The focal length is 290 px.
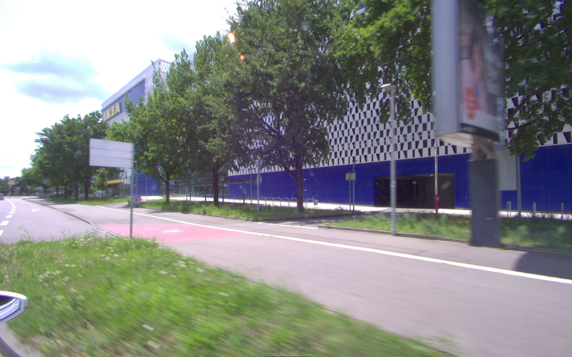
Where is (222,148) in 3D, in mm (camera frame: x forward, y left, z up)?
(19645, 4272, 2328)

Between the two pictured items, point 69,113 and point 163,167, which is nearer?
point 163,167

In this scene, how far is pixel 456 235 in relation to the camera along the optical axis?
918cm

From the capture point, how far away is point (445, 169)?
85.5 feet

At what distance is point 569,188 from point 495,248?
19842mm

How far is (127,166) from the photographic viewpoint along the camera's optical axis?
8.42 metres

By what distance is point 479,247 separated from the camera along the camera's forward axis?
24.1 ft

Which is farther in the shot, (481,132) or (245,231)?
(245,231)

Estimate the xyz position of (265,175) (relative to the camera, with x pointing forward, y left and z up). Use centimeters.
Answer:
(4270, 300, 111)

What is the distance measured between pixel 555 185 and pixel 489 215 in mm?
19739

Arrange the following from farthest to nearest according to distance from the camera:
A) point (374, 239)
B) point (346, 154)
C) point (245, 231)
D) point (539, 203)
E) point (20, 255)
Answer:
1. point (346, 154)
2. point (539, 203)
3. point (245, 231)
4. point (374, 239)
5. point (20, 255)

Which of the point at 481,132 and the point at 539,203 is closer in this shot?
the point at 481,132

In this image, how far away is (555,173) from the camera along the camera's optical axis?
68.8 feet

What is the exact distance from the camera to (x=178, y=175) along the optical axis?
38455 millimetres

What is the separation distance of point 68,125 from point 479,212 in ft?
195

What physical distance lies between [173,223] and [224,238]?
6145mm

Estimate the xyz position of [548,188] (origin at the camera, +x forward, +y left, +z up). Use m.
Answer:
(21.21, -19.05, -0.31)

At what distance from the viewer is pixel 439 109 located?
19.9ft

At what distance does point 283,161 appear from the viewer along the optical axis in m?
22.8

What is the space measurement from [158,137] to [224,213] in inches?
465

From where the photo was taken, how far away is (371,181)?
102 feet

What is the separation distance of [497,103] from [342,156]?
2570 centimetres

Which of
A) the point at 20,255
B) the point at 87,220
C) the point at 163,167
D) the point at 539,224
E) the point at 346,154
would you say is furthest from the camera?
the point at 346,154
